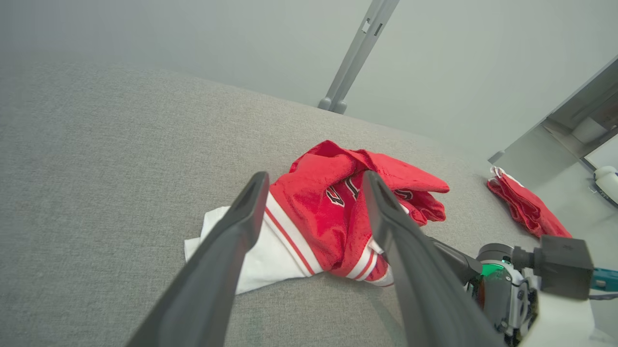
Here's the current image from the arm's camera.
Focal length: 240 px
Of the two, the surface at 466,39 and the surface at 239,211, which is closest to the camera?
a: the surface at 466,39 b: the surface at 239,211
Answer: b
How far is the surface at 239,211 away from the surface at 168,273?
a: 6 inches b: 3 inches c: 2 inches
Answer: a
Tell me whether the surface at 555,281 is closer to the camera than the surface at 161,188.
a: Yes b: No
Answer: a
I'd like to know which is nearer the camera: the surface at 168,273 or the surface at 355,22.
a: the surface at 168,273 b: the surface at 355,22
Answer: a
Can you tell how far the surface at 356,243 is from the camera?
a: 5 inches b: 3 inches c: 15 inches d: 9 inches
Answer: d
Based on this photo, what's the distance between the surface at 466,39 and the surface at 355,22?
a: 10 inches b: 22 inches c: 15 inches
Answer: c
